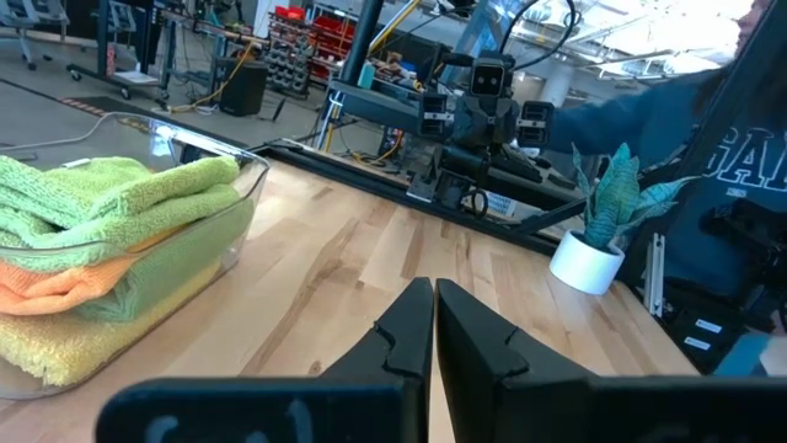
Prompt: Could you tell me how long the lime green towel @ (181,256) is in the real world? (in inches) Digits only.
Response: 5.7

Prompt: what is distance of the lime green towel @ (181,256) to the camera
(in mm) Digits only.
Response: 283

